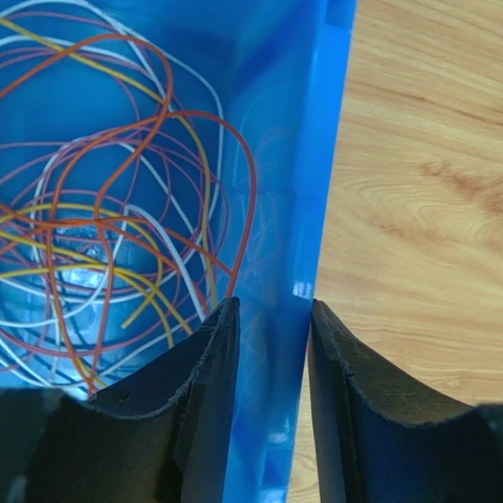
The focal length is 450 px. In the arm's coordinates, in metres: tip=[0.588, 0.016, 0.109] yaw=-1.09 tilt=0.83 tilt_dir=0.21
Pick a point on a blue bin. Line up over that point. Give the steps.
Blue bin: pixel (221, 39)
Going straight down, the gripper lands at: (273, 311)
Offset right in the image ~ -0.004 m
Offset up in the image ~ 0.116 m
Image right, in the arm's axes = (cos(yaw), sin(yaw)) = (cos(-1.09), sin(-1.09)) = (0.462, -0.887)
Image up, in the arm's axes = (-sin(yaw), cos(yaw)) = (0.887, 0.462)
Move = offset right * image right + offset up * image up = -0.004 * (0.462, -0.887) + 0.116 * (0.887, 0.462) = (0.101, 0.057) m
New position = tip + move = (0.588, 0.016) + (0.101, 0.057) = (0.689, 0.073) m
Distance to move = sqrt(0.101**2 + 0.057**2) = 0.116 m
Lined up before moving (within 0.02 m)? 0.116 >= 0.02, so no
